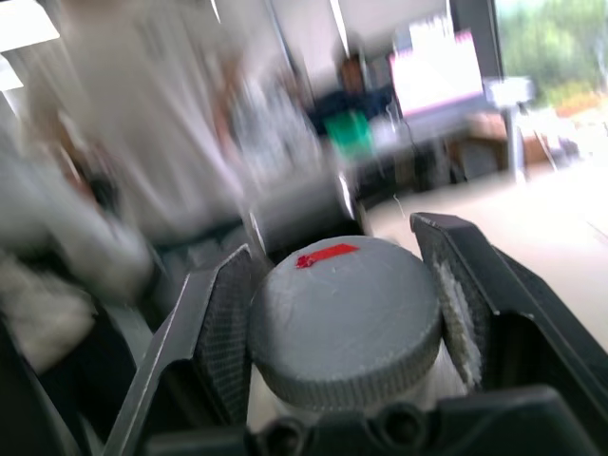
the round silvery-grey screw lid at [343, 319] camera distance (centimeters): 8.1
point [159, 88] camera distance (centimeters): 103.6
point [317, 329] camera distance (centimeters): 8.0
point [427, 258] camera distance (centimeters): 8.7
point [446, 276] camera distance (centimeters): 7.7
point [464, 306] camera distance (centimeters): 6.8
